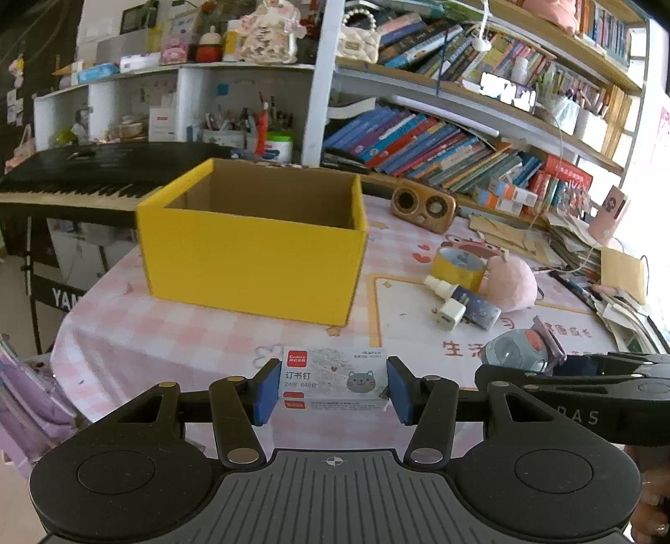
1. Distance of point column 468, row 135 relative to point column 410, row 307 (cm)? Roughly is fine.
59
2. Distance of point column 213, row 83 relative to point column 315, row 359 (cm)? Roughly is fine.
107
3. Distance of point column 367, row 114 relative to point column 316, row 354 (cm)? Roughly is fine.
75
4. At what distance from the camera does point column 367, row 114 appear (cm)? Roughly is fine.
71
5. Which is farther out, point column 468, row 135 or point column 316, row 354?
point column 468, row 135
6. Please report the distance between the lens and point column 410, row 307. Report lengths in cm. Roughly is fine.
39
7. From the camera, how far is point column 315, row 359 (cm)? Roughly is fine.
14
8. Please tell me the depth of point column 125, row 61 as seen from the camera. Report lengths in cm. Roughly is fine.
59
